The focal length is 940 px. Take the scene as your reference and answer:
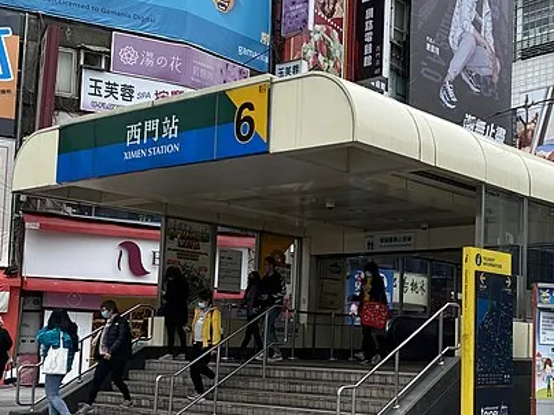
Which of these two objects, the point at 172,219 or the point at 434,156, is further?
the point at 172,219

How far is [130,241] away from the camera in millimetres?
27123

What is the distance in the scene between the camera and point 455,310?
12259 millimetres

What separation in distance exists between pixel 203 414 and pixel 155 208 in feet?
17.1

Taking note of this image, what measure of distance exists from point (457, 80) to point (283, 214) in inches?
1010

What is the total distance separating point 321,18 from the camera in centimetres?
3464

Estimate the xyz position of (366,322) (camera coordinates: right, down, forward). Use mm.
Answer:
(1443, 1850, 14988)

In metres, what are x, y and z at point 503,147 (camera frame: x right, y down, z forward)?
(3.19, -0.85, 13.01)

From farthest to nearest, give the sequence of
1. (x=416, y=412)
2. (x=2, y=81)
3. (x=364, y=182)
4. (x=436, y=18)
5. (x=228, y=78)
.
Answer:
(x=436, y=18) → (x=228, y=78) → (x=2, y=81) → (x=364, y=182) → (x=416, y=412)

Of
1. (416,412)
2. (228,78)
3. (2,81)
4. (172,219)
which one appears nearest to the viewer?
(416,412)

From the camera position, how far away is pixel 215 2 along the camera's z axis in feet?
97.8

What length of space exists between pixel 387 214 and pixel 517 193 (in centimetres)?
390

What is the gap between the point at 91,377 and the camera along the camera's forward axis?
15244 mm

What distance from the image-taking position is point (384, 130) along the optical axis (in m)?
10.7

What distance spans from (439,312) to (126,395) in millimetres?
4949

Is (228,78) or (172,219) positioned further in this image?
(228,78)

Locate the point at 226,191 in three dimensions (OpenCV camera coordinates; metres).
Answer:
(-0.80, -0.26, 15.16)

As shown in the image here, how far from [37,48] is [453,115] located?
2103 cm

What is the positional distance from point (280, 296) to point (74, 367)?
7.70m

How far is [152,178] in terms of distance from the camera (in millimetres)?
14181

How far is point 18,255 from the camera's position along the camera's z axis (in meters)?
24.7

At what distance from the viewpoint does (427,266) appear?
18.3 m

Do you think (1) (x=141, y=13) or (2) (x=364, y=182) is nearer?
(2) (x=364, y=182)
